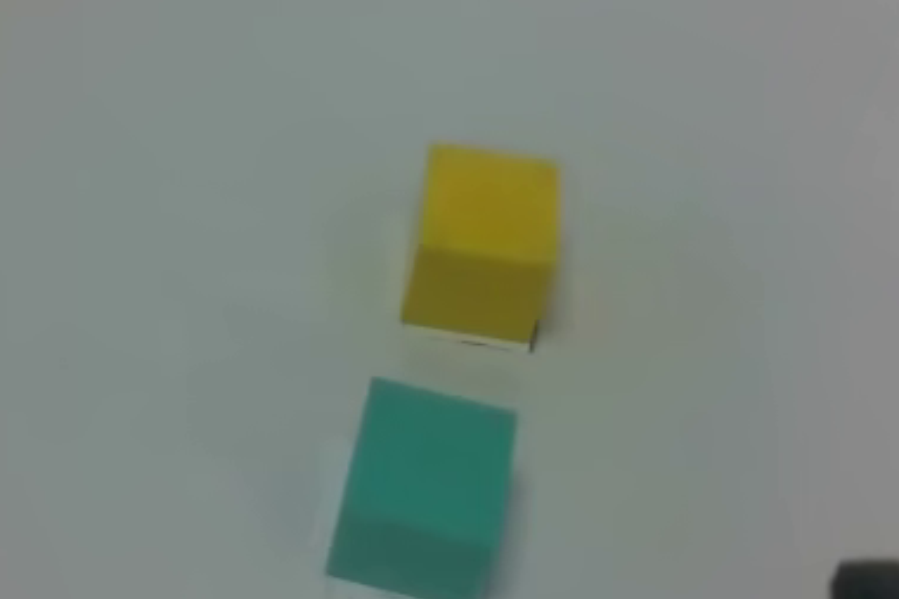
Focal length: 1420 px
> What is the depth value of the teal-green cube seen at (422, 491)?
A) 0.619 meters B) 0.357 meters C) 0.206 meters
B)
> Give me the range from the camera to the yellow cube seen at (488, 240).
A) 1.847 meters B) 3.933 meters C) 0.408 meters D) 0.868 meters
C)
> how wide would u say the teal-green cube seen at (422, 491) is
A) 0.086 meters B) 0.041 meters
B)
